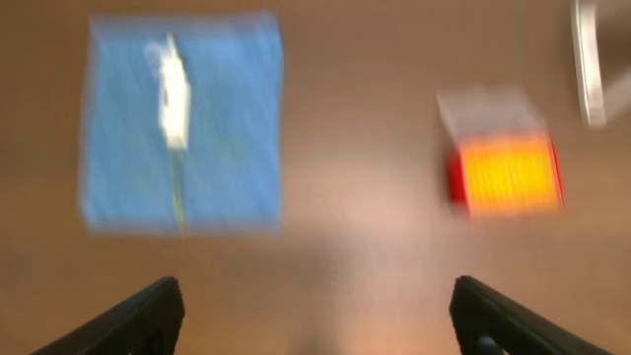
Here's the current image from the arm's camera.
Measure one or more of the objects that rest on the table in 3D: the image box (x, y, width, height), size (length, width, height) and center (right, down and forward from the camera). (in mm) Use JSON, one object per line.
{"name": "red and orange box", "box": [448, 132, 116, 85], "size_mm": [169, 120, 53], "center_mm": [278, -7, 463]}

